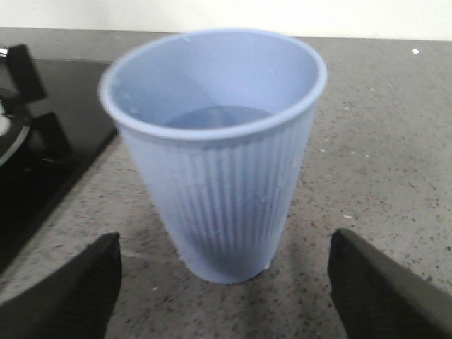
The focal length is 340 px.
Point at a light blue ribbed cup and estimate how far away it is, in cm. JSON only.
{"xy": [219, 169], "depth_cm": 11.0}
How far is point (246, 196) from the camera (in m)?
0.12
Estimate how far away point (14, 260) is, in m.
0.20
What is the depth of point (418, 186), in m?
0.22
